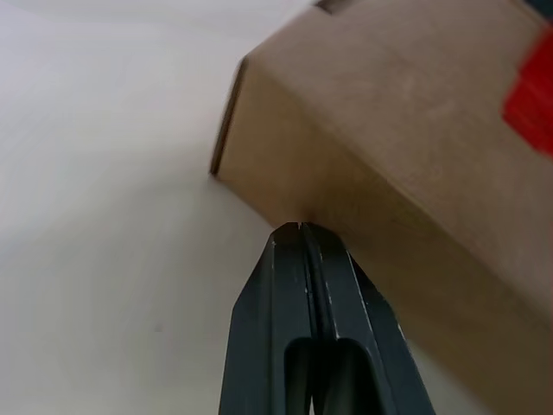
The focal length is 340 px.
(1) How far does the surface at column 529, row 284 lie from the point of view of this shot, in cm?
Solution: 6.9 cm
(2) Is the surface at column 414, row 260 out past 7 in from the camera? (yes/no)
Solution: no
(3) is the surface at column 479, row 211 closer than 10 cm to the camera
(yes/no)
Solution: yes
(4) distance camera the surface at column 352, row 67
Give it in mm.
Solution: 79 mm
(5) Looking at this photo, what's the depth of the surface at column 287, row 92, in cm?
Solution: 7.2 cm
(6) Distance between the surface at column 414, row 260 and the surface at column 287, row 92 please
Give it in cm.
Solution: 4.7 cm
